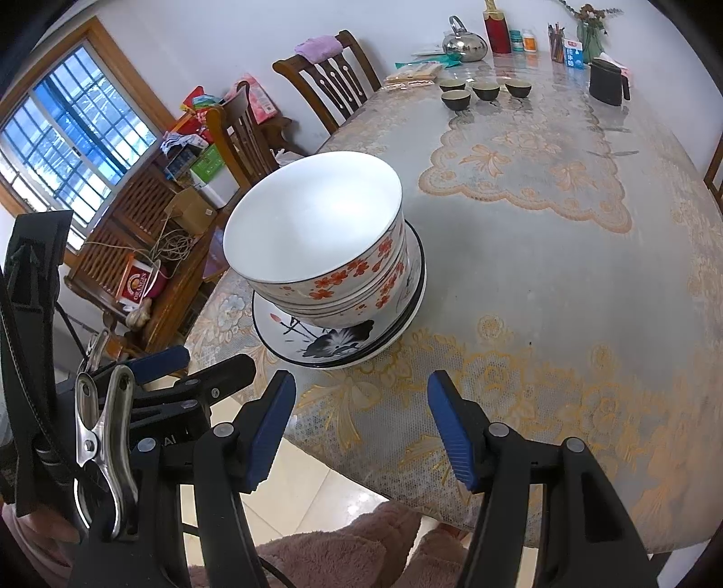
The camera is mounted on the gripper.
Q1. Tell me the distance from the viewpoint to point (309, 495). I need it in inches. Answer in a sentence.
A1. The distance from the camera to point (309, 495) comes out to 34.7 inches.

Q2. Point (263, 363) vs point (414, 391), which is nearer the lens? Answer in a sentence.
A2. Measured from the camera, the closer of point (263, 363) and point (414, 391) is point (414, 391).

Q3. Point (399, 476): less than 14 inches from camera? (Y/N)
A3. Y

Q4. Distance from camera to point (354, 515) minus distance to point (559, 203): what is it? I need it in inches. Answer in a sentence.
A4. Seen from the camera, point (354, 515) lies further off than point (559, 203) by about 20.9 inches.

